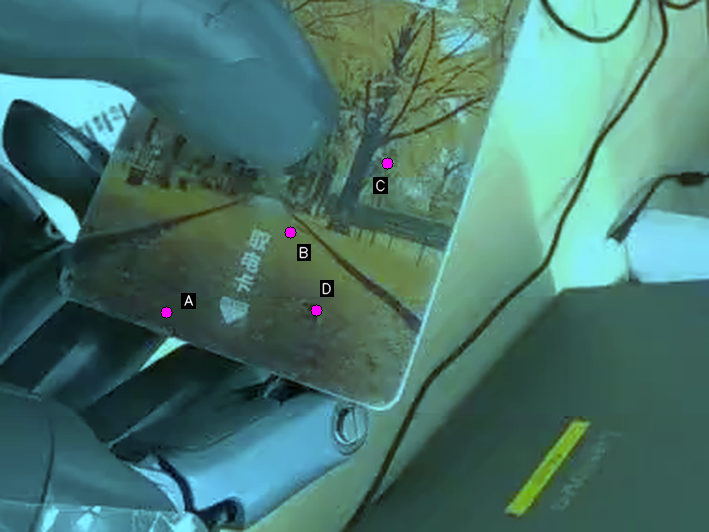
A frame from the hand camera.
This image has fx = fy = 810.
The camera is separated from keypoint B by thirteen centimetres.
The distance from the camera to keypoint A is thirteen centimetres.
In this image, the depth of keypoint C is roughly thirteen centimetres.
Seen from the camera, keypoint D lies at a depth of thirteen centimetres.
